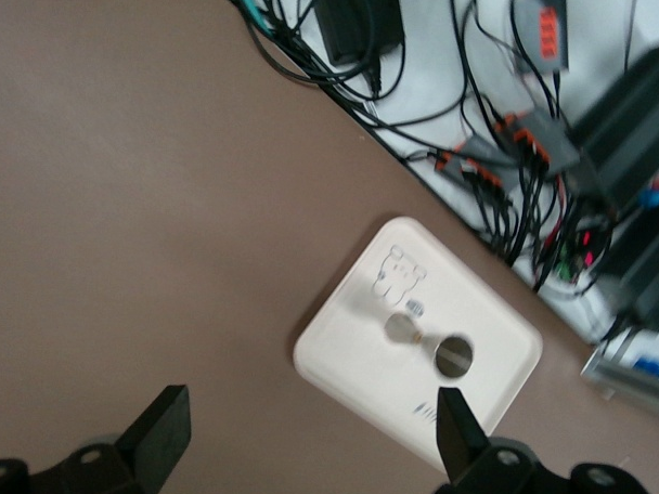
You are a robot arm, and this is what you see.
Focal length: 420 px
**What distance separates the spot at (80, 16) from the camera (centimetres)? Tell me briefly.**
The camera sees the spot at (80, 16) at a depth of 38.9 cm.

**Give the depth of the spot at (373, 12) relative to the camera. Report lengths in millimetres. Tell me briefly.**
The spot at (373, 12) has a depth from the camera of 466 mm.

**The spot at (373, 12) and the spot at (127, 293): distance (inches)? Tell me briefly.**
The Euclidean distance from the spot at (373, 12) to the spot at (127, 293) measures 15.7 in.

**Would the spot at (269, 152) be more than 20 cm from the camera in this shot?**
yep

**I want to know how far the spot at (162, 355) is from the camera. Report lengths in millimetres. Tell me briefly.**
Measured from the camera, the spot at (162, 355) is 436 mm away.

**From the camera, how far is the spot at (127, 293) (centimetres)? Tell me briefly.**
Along the camera's viewing axis, the spot at (127, 293) is 42.1 cm out.

